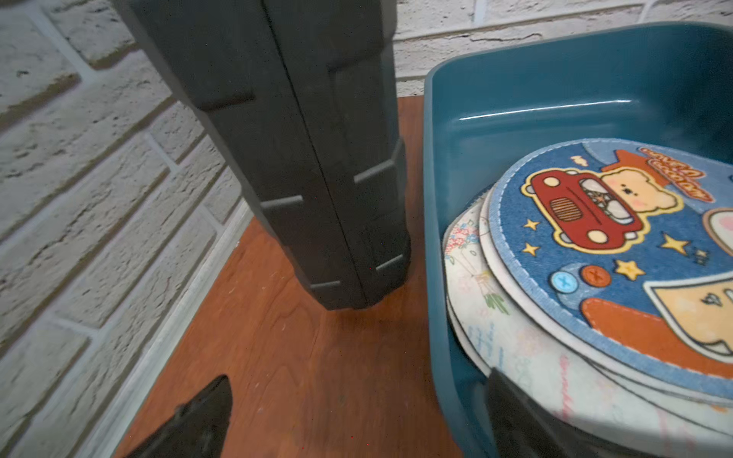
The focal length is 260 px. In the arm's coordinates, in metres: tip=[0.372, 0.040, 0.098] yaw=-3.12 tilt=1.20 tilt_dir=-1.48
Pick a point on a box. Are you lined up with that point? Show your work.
Box: at (310, 158)
Going straight down, the gripper lands at: (387, 418)
Gap right in the image ≈ -0.008 m
Gap up in the image ≈ 0.054 m
Image right, in the arm's axes = (cos(yaw), sin(yaw)) = (cos(-3.12), sin(-3.12)) = (-1.000, -0.022)
Image up, in the arm's axes = (-sin(yaw), cos(yaw)) = (0.022, -1.000)
Move = gap right * image right + gap up * image up = -0.008 * (-1.000, -0.022) + 0.054 * (0.022, -1.000) = (0.009, -0.054) m
Goal = tip + move = (0.372, 0.040) + (0.009, -0.054) = (0.381, -0.014) m
Length of the move = sqrt(0.009^2 + (-0.054)^2) = 0.055 m
Lined up (within 0.02 m)? 0.055 >= 0.02, so no
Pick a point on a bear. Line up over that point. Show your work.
Bear: at (640, 190)
Going straight down, the gripper lands at: (387, 418)
Gap right in the image ≈ 0.188 m
Gap up in the image ≈ 0.112 m
Image right, in the arm's axes = (cos(yaw), sin(yaw)) = (cos(-3.12), sin(-3.12)) = (-1.000, -0.022)
Image up, in the arm's axes = (-sin(yaw), cos(yaw)) = (0.022, -1.000)
Move = gap right * image right + gap up * image up = 0.188 * (-1.000, -0.022) + 0.112 * (0.022, -1.000) = (-0.186, -0.116) m
Goal = tip + move = (0.372, 0.040) + (-0.186, -0.116) = (0.186, -0.076) m
Length of the move = sqrt((-0.186)^2 + (-0.116)^2) = 0.219 m
Lined up already (within 0.02 m)? 0.219 >= 0.02, so no
